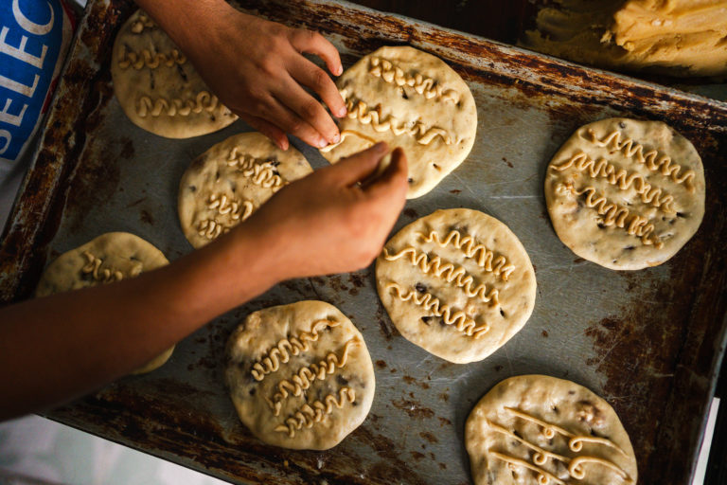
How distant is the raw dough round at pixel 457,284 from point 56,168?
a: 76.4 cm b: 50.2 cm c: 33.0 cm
c
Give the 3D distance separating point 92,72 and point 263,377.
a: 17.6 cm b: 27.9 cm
b
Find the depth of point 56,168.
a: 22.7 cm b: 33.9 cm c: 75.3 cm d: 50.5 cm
d
